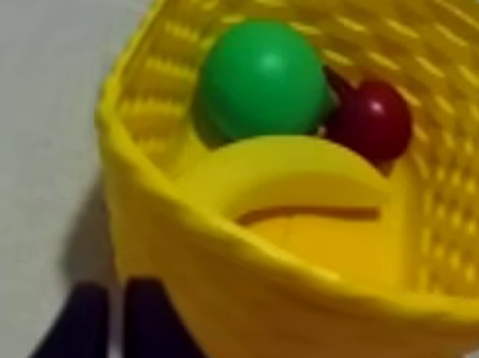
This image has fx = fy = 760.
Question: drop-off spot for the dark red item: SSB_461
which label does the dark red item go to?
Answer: SSB_461

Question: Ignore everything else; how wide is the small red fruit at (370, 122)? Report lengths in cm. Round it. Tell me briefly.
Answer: It measures about 4cm.

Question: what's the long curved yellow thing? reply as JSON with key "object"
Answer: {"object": "banana"}

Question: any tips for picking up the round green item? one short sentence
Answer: Grip it gently around its widest part so it doesn't roll or slip out.

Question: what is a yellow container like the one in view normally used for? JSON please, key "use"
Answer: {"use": "holding and carrying small items"}

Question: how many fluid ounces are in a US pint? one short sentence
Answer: There are 16 US fluid ounces in a US pint.

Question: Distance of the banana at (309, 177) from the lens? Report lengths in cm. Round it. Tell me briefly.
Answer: Roughly 35cm.

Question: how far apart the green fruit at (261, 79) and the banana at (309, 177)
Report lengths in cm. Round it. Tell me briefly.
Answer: Estimated: 5cm.

